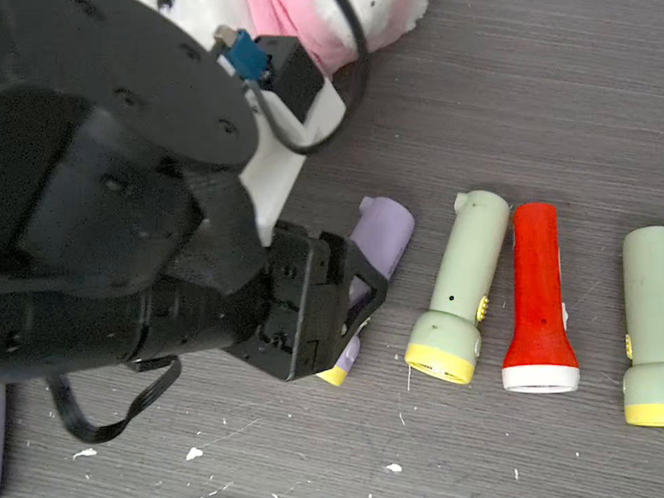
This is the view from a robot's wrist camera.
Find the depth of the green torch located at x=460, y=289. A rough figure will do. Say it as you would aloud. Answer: Twenty-eight centimetres
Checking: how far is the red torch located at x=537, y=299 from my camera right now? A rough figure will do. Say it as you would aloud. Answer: Twenty-seven centimetres
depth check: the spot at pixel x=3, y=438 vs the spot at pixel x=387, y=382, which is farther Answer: The spot at pixel x=3, y=438
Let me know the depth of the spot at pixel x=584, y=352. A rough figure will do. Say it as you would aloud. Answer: Twenty-eight centimetres
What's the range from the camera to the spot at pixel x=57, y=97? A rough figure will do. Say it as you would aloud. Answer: Twelve centimetres
